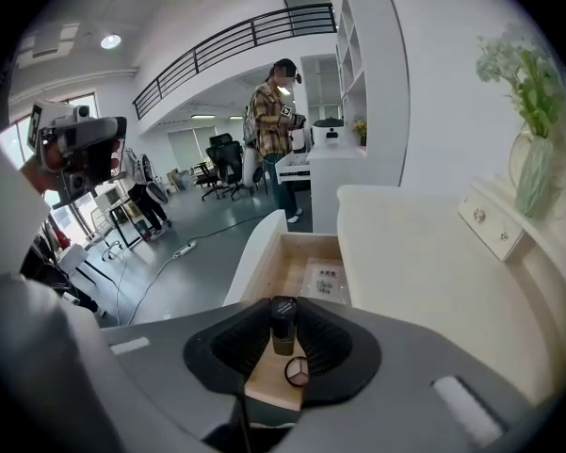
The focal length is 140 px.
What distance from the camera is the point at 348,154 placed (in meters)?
0.817

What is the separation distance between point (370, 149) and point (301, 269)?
800mm

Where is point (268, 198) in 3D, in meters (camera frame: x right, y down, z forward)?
(-0.229, -0.458, 2.270)

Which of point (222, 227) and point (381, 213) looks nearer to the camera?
point (381, 213)

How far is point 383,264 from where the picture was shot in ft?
0.550

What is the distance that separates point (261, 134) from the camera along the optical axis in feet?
3.539

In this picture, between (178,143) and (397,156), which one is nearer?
(397,156)

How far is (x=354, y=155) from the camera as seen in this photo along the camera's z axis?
788 millimetres

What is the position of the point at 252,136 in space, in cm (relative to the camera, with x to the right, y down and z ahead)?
(-27.0, -80.8, 113.3)

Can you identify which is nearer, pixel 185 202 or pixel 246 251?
pixel 246 251

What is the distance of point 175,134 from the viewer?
11.871ft

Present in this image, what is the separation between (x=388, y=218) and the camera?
9.50 inches

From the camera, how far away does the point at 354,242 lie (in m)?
0.211

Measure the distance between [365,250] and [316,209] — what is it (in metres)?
0.846

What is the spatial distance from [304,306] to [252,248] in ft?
0.704

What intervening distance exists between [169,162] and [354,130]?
5.378 metres

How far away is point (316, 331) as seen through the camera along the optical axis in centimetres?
7.2

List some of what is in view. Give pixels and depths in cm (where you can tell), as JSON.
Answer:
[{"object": "round compact", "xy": [298, 371]}, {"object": "small dark makeup tube", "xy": [284, 323], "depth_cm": 9.1}]
